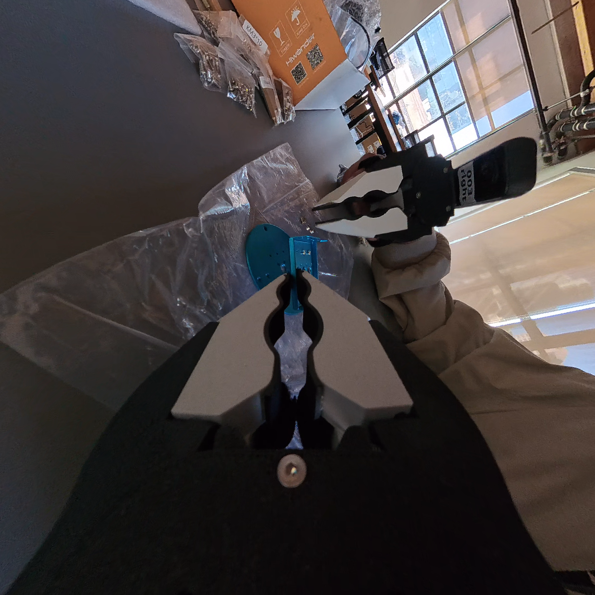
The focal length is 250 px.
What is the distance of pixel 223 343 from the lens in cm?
8.5

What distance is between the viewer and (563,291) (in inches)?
86.96

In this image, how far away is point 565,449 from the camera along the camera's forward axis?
0.289 meters

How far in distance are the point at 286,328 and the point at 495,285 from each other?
11.093 feet

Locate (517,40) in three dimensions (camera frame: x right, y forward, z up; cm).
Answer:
(367.5, 417.2, 429.1)

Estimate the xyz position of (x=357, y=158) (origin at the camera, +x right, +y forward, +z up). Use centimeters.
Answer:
(14.5, 60.3, 33.5)

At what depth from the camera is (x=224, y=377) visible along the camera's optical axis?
7.3 centimetres

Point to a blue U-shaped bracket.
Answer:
[304, 257]

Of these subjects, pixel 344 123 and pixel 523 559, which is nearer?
pixel 523 559

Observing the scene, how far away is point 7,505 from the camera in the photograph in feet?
0.226

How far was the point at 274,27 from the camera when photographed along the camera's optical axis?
290mm

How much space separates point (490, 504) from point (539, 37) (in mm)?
6890

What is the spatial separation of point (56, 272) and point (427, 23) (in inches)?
273.48

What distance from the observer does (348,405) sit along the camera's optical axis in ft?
0.218

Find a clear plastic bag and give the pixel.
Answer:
[129,289]

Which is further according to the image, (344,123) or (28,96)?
(344,123)

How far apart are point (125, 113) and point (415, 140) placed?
524.8cm

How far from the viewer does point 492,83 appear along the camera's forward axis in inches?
178.21

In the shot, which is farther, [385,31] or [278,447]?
[385,31]
